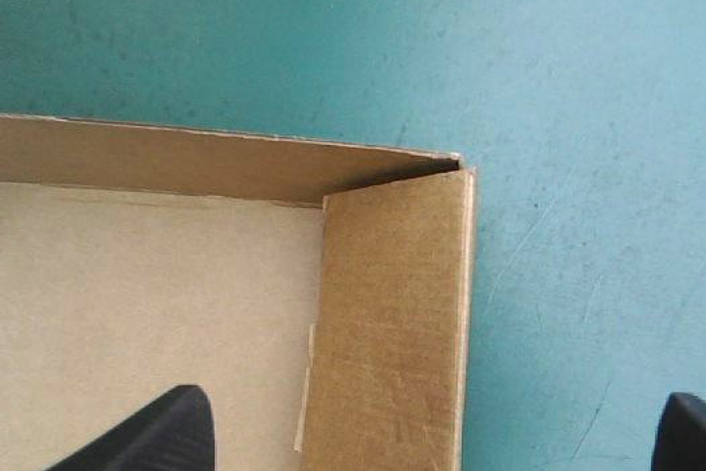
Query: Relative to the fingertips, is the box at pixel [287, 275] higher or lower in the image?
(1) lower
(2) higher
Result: 2
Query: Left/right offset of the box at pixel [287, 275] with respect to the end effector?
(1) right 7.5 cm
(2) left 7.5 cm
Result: 2
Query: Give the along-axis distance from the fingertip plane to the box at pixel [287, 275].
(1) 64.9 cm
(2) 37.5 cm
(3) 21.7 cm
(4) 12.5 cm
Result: 3
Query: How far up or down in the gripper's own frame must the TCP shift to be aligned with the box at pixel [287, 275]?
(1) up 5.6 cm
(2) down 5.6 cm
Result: 2
